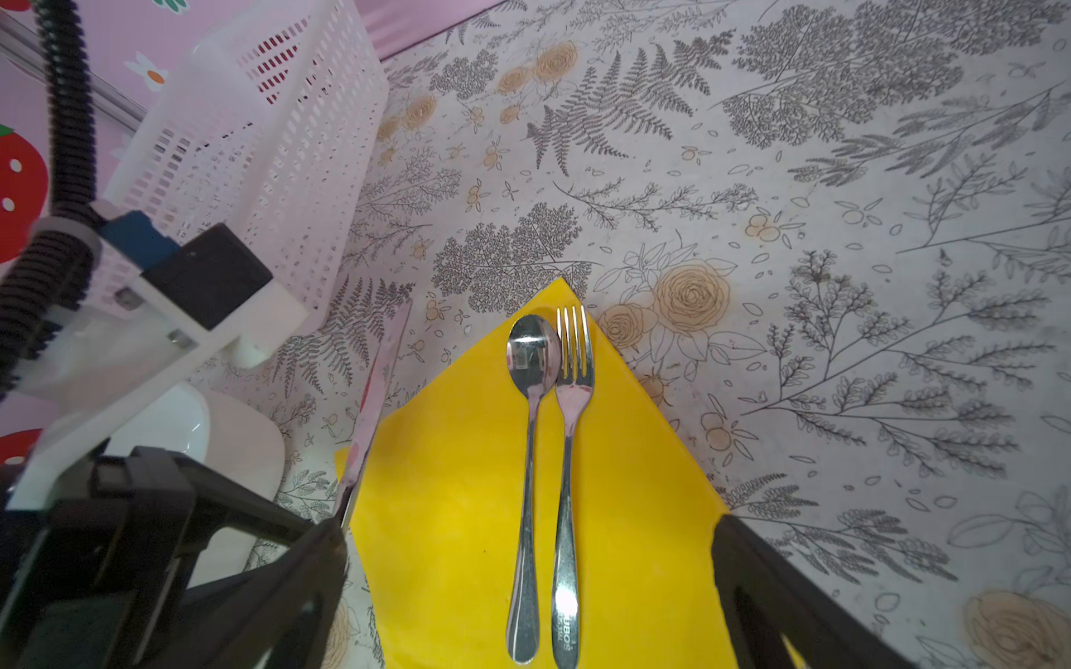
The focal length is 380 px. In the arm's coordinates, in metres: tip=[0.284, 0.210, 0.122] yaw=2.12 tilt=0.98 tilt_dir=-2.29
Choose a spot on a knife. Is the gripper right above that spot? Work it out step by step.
Knife: at (381, 370)
Where the gripper would land: (616, 528)
Error right in the image ≈ -0.152 m
Error up in the image ≈ 0.093 m
Image right, in the arm's axes = (cos(yaw), sin(yaw)) = (cos(2.12), sin(2.12)) = (-0.522, 0.853)
Image up, in the arm's axes = (-sin(yaw), cos(yaw)) = (-0.853, -0.522)
Move = error right · image right + error up · image up = -0.152 · (-0.522, 0.853) + 0.093 · (-0.853, -0.522) = (0.000, -0.178) m
Target = tip + move = (0.284, 0.210) + (0.000, -0.178) = (0.284, 0.032) m
Length of the move = √(0.000² + (-0.178)²) = 0.178 m
Lined up (within 0.02 m)? 0.178 ≥ 0.02, so no
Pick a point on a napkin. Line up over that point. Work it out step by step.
Napkin: at (437, 517)
Where the gripper would land: (616, 528)
Error right in the image ≈ -0.105 m
Error up in the image ≈ 0.006 m
Image right, in the arm's axes = (cos(yaw), sin(yaw)) = (cos(2.12), sin(2.12)) = (-0.522, 0.853)
Image up, in the arm's axes = (-sin(yaw), cos(yaw)) = (-0.853, -0.522)
Move = error right · image right + error up · image up = -0.105 · (-0.522, 0.853) + 0.006 · (-0.853, -0.522) = (0.050, -0.093) m
Target = tip + move = (0.284, 0.210) + (0.050, -0.093) = (0.334, 0.117) m
Length of the move = √(0.050² + (-0.093)²) = 0.106 m
Lined up before moving (within 0.02 m)? 0.106 ≥ 0.02, so no
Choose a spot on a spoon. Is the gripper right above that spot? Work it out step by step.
Spoon: at (533, 347)
Where the gripper would land: (616, 528)
Error right in the image ≈ -0.034 m
Error up in the image ≈ 0.088 m
Image right, in the arm's axes = (cos(yaw), sin(yaw)) = (cos(2.12), sin(2.12)) = (-0.522, 0.853)
Image up, in the arm's axes = (-sin(yaw), cos(yaw)) = (-0.853, -0.522)
Move = error right · image right + error up · image up = -0.034 · (-0.522, 0.853) + 0.088 · (-0.853, -0.522) = (-0.057, -0.075) m
Target = tip + move = (0.284, 0.210) + (-0.057, -0.075) = (0.227, 0.135) m
Length of the move = √((-0.057)² + (-0.075)²) = 0.094 m
Lined up (within 0.02 m)? 0.094 ≥ 0.02, so no
